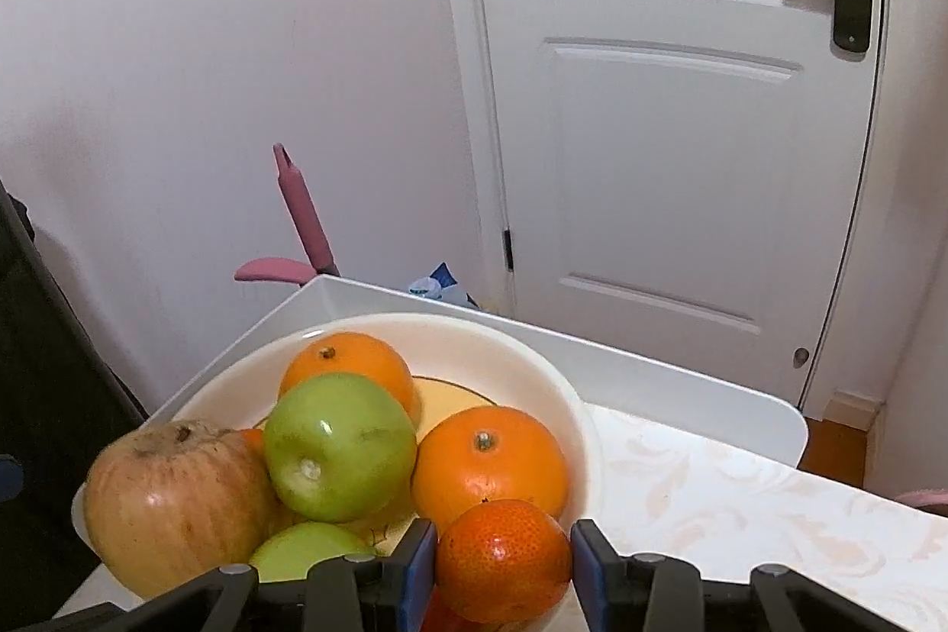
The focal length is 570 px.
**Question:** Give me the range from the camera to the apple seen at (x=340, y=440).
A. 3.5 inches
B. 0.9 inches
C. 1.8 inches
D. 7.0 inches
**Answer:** D.

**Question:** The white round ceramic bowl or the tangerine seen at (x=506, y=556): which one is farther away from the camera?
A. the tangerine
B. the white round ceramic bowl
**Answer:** B.

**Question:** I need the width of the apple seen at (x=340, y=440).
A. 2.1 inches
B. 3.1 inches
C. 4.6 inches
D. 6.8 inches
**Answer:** A.

